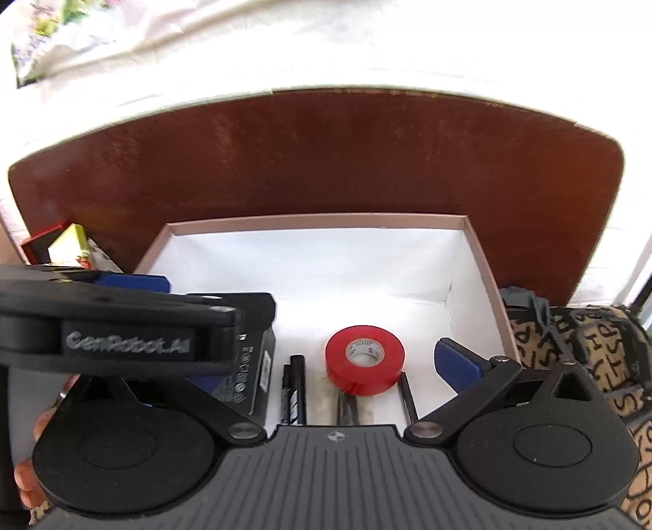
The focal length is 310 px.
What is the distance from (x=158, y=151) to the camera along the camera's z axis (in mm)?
262

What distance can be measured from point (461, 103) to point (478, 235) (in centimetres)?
13.6

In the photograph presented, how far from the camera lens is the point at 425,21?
0.648ft

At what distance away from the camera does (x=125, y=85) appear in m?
0.238

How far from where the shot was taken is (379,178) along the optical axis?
0.265 metres

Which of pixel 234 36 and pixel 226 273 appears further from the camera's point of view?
pixel 226 273

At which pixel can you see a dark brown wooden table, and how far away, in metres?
(327,162), 0.261 metres

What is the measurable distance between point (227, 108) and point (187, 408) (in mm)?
247

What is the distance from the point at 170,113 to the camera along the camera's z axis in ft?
0.780

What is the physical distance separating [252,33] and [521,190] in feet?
0.953

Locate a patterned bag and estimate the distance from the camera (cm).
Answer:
(584, 350), 23.3 cm

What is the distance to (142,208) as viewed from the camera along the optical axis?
30.6 centimetres

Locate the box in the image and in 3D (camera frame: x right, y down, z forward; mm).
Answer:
(319, 218), at (-6, -42, 282)

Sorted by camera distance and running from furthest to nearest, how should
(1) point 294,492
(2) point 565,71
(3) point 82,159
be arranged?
(3) point 82,159, (2) point 565,71, (1) point 294,492

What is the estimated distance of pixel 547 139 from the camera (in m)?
0.213

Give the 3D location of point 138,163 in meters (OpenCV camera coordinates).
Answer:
(-0.199, -0.106, 0.271)

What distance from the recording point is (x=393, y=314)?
0.333 metres

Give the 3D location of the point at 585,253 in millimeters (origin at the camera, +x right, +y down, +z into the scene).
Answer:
(315, -15, 279)

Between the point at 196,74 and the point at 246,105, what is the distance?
0.075 meters

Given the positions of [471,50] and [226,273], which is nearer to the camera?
[471,50]
